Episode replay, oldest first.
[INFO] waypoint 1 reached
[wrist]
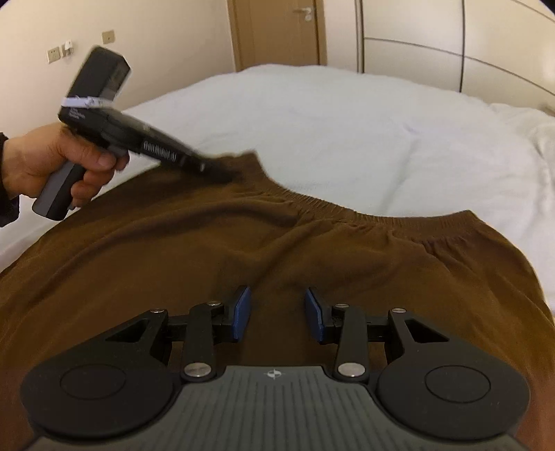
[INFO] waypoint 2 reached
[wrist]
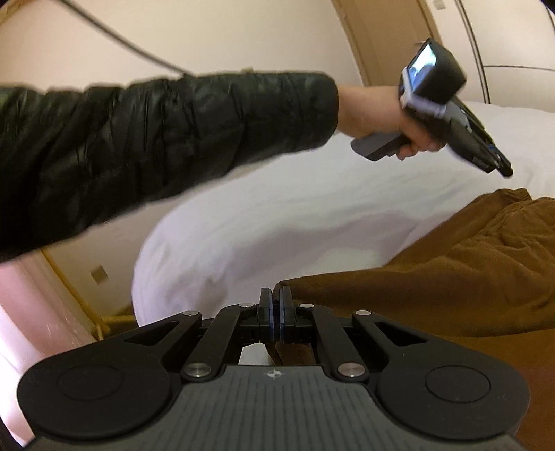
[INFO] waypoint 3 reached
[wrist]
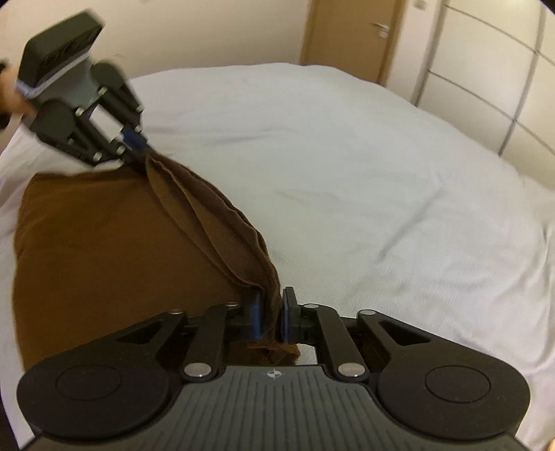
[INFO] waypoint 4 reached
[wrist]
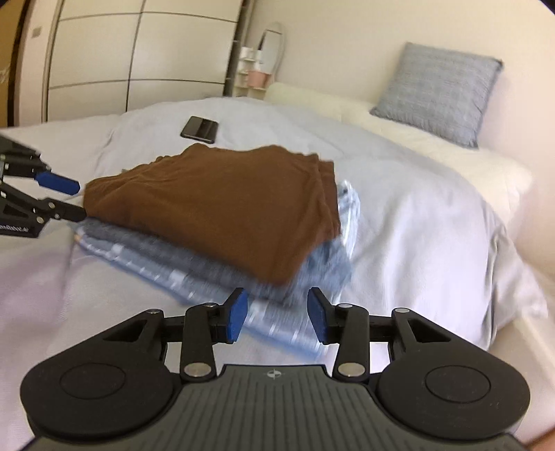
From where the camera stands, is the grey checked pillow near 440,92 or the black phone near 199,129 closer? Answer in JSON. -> {"value": "black phone"}
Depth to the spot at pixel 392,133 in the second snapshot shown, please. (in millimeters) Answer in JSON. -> {"value_mm": 253}
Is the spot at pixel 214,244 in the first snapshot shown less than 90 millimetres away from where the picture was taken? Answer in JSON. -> {"value": false}
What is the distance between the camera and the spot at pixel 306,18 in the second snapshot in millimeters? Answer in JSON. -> {"value_mm": 1641}
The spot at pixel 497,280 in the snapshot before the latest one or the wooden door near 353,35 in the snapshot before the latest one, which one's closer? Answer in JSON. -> {"value": "spot at pixel 497,280 in the snapshot before the latest one"}
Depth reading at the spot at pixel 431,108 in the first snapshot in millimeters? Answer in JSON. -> {"value_mm": 485}
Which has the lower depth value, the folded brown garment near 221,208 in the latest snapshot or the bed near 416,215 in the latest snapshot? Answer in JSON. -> {"value": "folded brown garment"}
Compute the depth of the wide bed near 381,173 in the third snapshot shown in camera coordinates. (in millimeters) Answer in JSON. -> {"value_mm": 435}
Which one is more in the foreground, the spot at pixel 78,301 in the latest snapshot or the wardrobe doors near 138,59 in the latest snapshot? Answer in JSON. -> {"value": "spot at pixel 78,301 in the latest snapshot"}
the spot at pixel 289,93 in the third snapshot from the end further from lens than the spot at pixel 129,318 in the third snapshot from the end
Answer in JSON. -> {"value": false}
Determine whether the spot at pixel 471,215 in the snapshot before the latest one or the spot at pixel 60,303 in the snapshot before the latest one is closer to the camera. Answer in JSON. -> {"value": "spot at pixel 60,303 in the snapshot before the latest one"}
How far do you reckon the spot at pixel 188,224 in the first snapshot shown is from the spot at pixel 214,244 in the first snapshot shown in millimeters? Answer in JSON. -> {"value_mm": 28}
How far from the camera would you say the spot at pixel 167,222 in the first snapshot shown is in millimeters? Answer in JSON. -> {"value_mm": 173}
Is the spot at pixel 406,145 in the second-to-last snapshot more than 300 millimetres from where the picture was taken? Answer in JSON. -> {"value": true}
